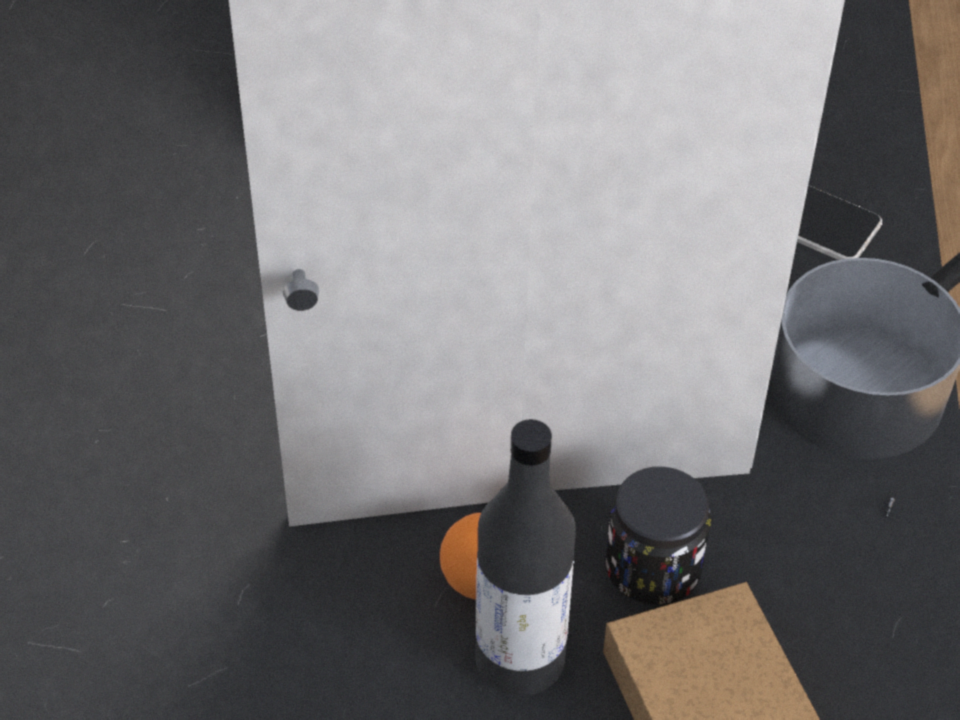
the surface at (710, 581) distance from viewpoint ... 5 ft
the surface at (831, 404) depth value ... 5 ft
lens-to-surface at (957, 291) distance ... 10 ft
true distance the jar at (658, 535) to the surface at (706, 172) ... 1 ft
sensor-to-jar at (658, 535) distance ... 5 ft
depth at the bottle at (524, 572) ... 5 ft
